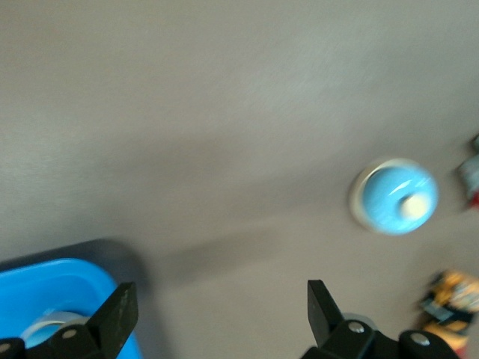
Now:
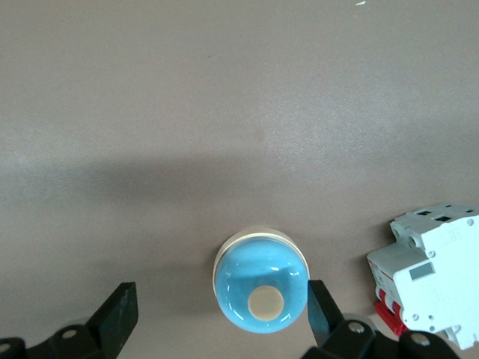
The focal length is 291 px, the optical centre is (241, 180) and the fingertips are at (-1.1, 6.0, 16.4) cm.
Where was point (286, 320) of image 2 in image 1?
[426, 216]
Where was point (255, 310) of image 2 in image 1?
[410, 213]
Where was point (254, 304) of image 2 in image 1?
[408, 209]
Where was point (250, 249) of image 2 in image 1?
[390, 175]
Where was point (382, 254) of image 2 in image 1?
[473, 163]
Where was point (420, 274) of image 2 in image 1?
out of view
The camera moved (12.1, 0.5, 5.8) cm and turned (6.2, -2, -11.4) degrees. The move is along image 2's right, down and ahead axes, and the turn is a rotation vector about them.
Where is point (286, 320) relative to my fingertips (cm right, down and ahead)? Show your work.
Match in image 1: (426, 216)
Lens distortion: small
Without the rotation = (426, 216) rotated by (-6.2, 2, 11.4) degrees = (431, 289)
Parallax in x = 431 − 286 = 145 px
Pixels from centre = 431 − 241 = 190 px
Depth = (focal length × move right − pixels from centre × move ahead) ÷ parallax = (291 × 12.1 − 190 × 5.8) ÷ 145 = (3521.1 − 1102) ÷ 145 = 2419.1 ÷ 145 = 16.7 cm
Right of the camera = (x − centre x) × depth ÷ focal length = (286 − 241) × 16.7 ÷ 291 = 2.6 cm
Down from the camera = (y − centre y) × depth ÷ focal length = (320 − 180) × 16.7 ÷ 291 = 8.0 cm
Offset = (right, down, depth) − fingertips = (2.6, 8.0, 16.7) − (-1.1, 6.0, 16.4) = (3.7, 2.0, 0.3) cm
Between the fingers? no
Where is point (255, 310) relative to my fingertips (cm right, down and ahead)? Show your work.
Match in image 1: (410, 213)
Lens distortion: small
Without the rotation = (410, 213) rotated by (-6.2, 2, 11.4) degrees = (415, 282)
Parallax in x = 415 − 255 = 160 px
Pixels from centre = 415 − 241 = 174 px
Depth = (focal length × move right − pixels from centre × move ahead) ÷ parallax = (291 × 12.1 − 174 × 5.8) ÷ 160 = (3521.1 − 1009.2) ÷ 160 = 2511.9 ÷ 160 = 15.7 cm
Right of the camera = (x − centre x) × depth ÷ focal length = (255 − 241) × 15.7 ÷ 291 = 0.8 cm
Down from the camera = (y − centre y) × depth ÷ focal length = (310 − 180) × 15.7 ÷ 291 = 7.0 cm
Offset = (right, down, depth) − fingertips = (0.8, 7.0, 15.7) − (-1.1, 6.0, 16.4) = (1.9, 1.0, -0.7) cm
Between the fingers? maybe
